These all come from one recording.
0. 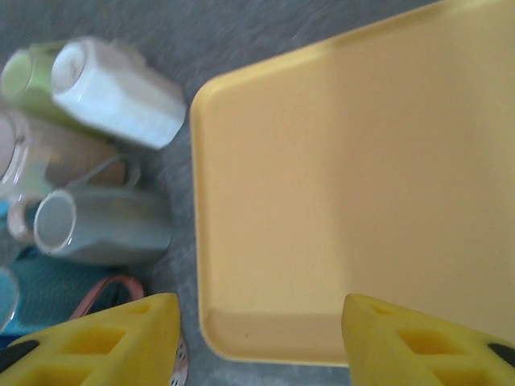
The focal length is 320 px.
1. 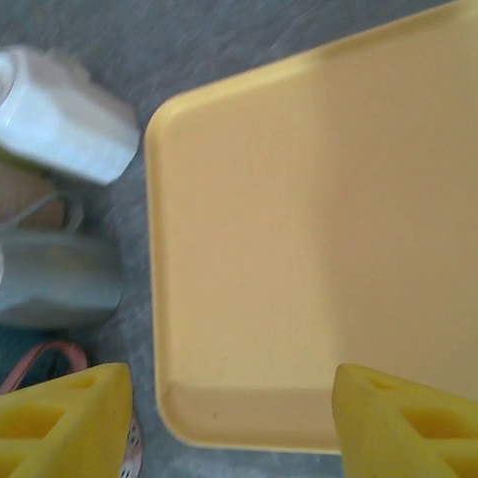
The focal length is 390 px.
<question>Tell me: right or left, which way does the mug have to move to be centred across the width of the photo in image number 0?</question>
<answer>right</answer>
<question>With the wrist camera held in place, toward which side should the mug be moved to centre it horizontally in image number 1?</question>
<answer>right</answer>
